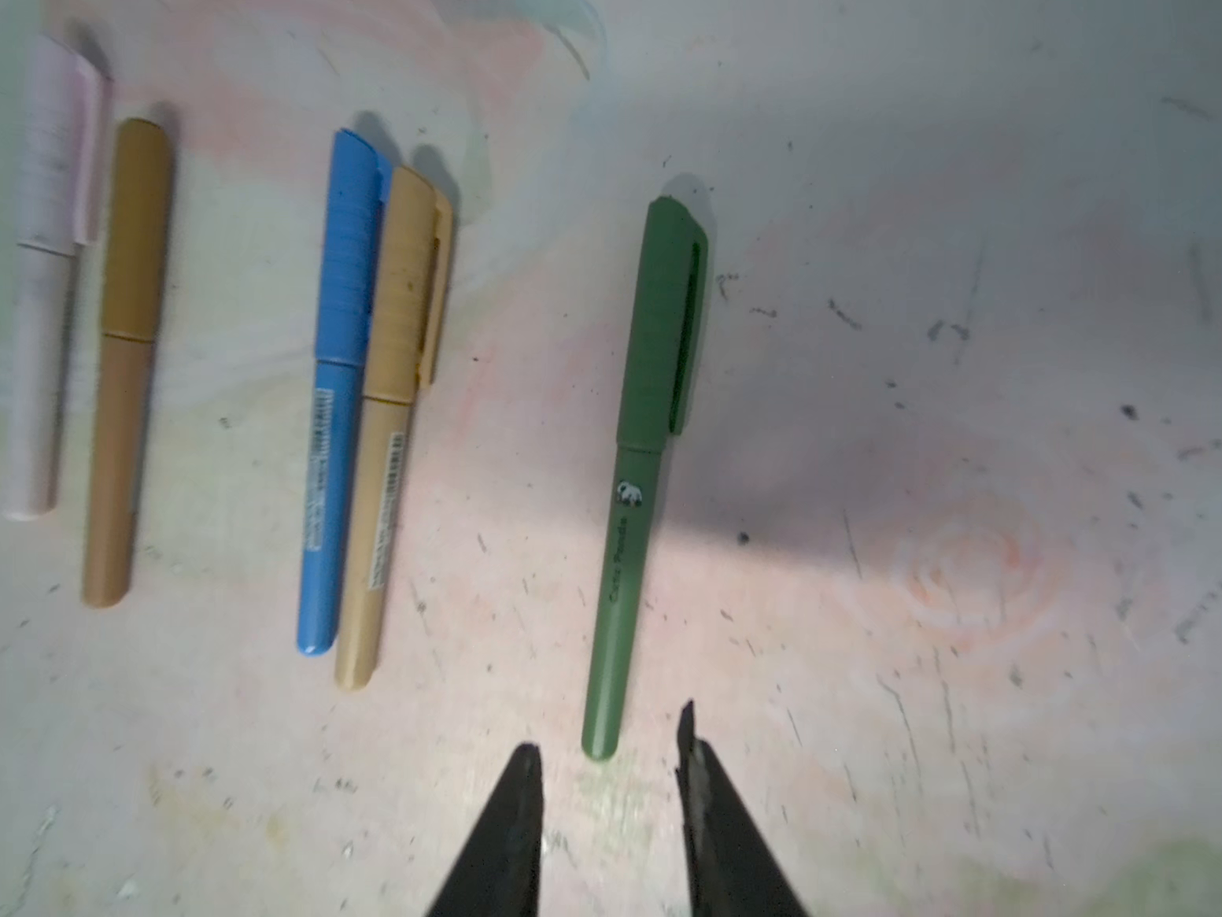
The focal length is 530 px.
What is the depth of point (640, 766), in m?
0.151
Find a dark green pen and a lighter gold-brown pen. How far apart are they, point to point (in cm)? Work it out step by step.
Dark green pen: at (641, 478), depth: about 13.9 cm
Lighter gold-brown pen: at (388, 430), depth: about 14.7 cm
Gap across the image: about 7.1 cm
Depth gap = 14.7 - 13.9 = 0.8 cm
Distance = sqrt(gap across the image^2 + depth gap^2) = sqrt(7.1^2 + 0.8^2) = 7.1 cm
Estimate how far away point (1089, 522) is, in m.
0.131
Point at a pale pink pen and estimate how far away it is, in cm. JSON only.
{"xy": [42, 316], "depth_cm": 16.4}
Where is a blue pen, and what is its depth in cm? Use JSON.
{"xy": [334, 398], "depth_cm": 14.7}
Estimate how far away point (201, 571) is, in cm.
17.0
